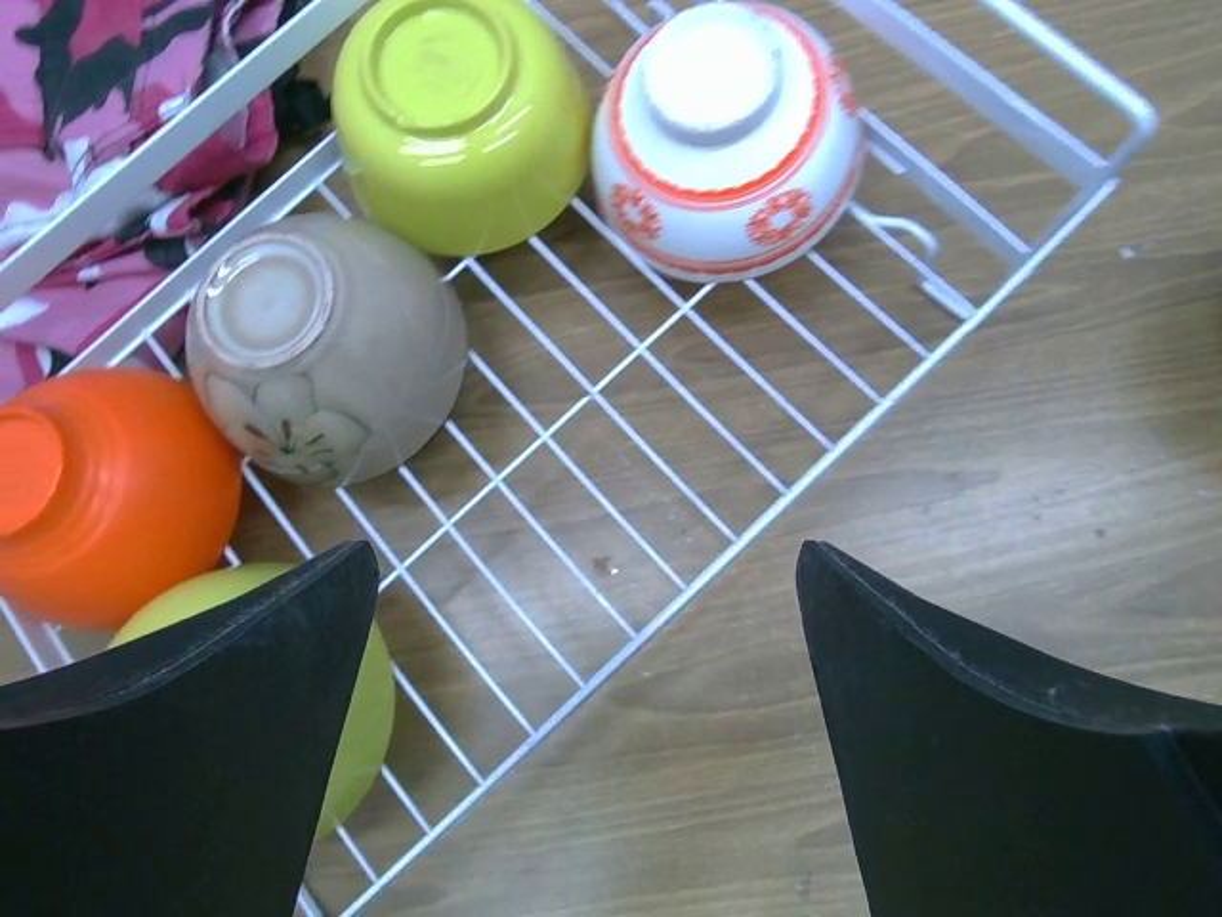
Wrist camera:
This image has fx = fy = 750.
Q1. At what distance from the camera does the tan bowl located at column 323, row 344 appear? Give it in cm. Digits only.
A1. 26.0

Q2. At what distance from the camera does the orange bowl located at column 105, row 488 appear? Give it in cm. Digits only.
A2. 27.1

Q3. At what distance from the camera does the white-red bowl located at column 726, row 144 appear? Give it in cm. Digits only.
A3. 26.4

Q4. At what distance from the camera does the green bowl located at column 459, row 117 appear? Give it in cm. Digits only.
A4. 27.7

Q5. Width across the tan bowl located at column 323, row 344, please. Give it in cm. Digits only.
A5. 9.8

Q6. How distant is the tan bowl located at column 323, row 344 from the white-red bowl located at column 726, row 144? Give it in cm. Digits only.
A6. 15.9

